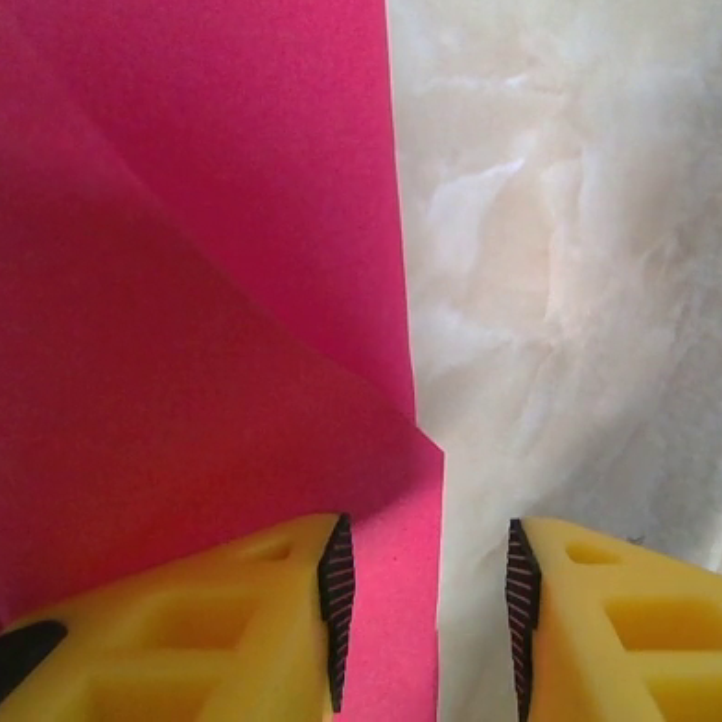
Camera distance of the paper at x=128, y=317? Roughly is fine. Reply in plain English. The paper at x=128, y=317 lies at roughly 7 centimetres from the camera.
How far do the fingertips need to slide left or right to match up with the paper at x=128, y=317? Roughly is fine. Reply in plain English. For the fingers to line up with the paper at x=128, y=317, the hand should shift 3 centimetres left.
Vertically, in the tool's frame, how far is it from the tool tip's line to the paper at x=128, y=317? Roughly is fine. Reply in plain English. In the gripper's frame, the paper at x=128, y=317 sits relative to its pointing line, up or down, at 4 centimetres up.
